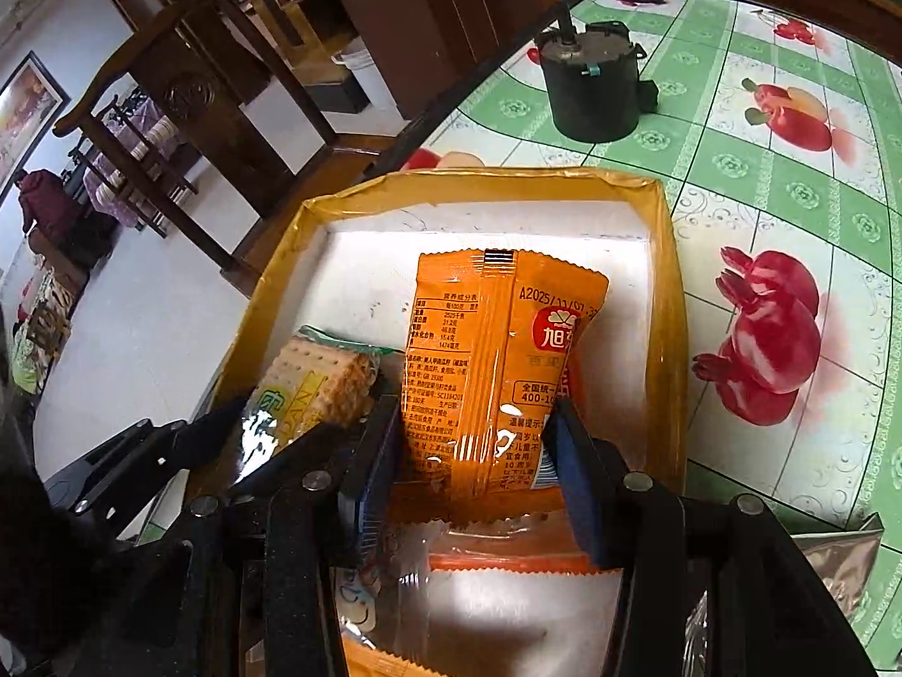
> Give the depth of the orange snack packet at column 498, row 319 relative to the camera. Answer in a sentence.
Measured from the camera, the orange snack packet at column 498, row 319 is 4.4 in away.
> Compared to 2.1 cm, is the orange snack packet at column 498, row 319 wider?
yep
